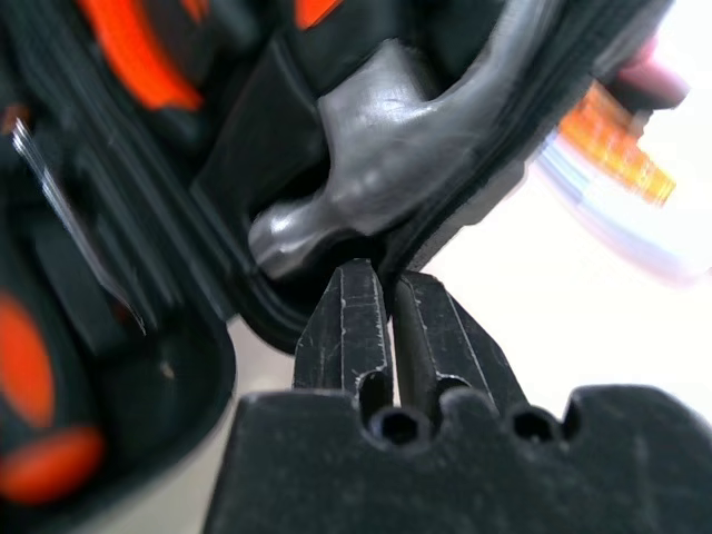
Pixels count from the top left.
**Find the distance between the spot at pixel column 67, row 458 and the spot at pixel column 339, row 16. Use metres. No need to be exact.**
They're about 0.14m apart.

**Guess how far the spot at pixel column 362, row 120 is from the lens. Use metres. No need to be exact.**
Around 0.11m.

**Which one is closer up, the spot at pixel column 67, row 458 or the spot at pixel column 464, row 454?**
It looks like the spot at pixel column 464, row 454 is nearer.

**Looking at this photo, what's the depth of the spot at pixel column 339, row 16? Use metres. No need to be exact.**
It's 0.11m away.

**how far away is the spot at pixel column 160, row 229 from the camera in this shot
Use metres. No need to be exact.**
0.15m, roughly.

**In three-dimensional space, how far apart are the spot at pixel column 362, row 120 and the spot at pixel column 30, row 454? Use metres. No need to be exact.**
0.12m

